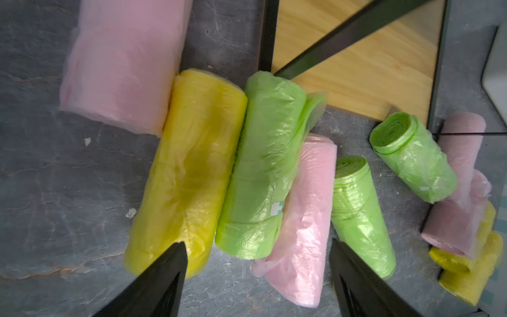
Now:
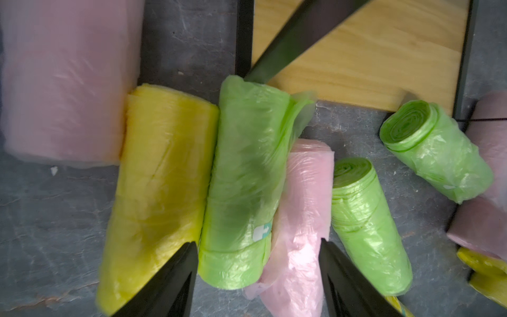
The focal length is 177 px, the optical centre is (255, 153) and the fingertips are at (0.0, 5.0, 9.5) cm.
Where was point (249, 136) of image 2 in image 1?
[274, 122]
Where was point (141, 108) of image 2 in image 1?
[189, 87]
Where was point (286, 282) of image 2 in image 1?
[293, 258]
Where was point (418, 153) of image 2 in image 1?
[401, 156]
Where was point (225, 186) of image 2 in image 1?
[250, 164]
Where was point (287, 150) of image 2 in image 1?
[302, 139]
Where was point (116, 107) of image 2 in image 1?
[166, 85]
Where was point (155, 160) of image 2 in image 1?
[196, 133]
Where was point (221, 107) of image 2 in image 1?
[249, 97]
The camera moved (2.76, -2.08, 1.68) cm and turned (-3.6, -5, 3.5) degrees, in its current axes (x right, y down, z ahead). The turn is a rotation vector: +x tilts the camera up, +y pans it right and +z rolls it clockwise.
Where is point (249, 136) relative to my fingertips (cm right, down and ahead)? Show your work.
Match in image 1: (274, 122)
Lens distortion: small
Corrected for the turn = (274, 122) rotated by (3.6, 5, -3.5) degrees = (288, 108)
Shift in x = 288 - 249 = 39 px
Pixels from centre = 288 - 255 = 33 px
Depth = (focal length × move right - pixels from centre × move ahead) / shift = (177 × 2.76 - 33 × 1.68) / 39 = (488.52 - 55.44) / 39 = 433.08 / 39 = 11.1 cm
Right of the camera = (x - centre x) × depth / focal length = (249 - 255) × 11.1 / 177 = -0.4 cm
Down from the camera = (y - centre y) × depth / focal length = (136 - 153) × 11.1 / 177 = -1.1 cm
From the fingertips = (right, down, depth) - fingertips = (-0.4, -1.1, 11.1) - (0.0, 5.0, 9.5) = (-0.4, -6.1, 1.6) cm
Would the fingertips close on that exact spot? no
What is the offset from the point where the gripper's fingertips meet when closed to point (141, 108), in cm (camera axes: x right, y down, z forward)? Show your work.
Match in image 1: (189, 87)
Lens distortion: small
Corrected for the turn = (189, 87) rotated by (3.6, 5, -3.5) degrees = (201, 80)
Shift in x = 201 - 141 = 60 px
Pixels from centre = 201 - 255 = -54 px
Depth = (focal length × move right - pixels from centre × move ahead) / shift = (177 × 2.76 - (-54) × 1.68) / 60 = (488.52 - (-90.72)) / 60 = 579.24 / 60 = 9.7 cm
Right of the camera ≈ -6.2 cm
Down from the camera ≈ -2.3 cm
From the fingertips = (right, down, depth) - fingertips = (-6.2, -2.3, 9.7) - (0.0, 5.0, 9.5) = (-6.2, -7.3, 0.2) cm
Would the fingertips close on that exact spot? no
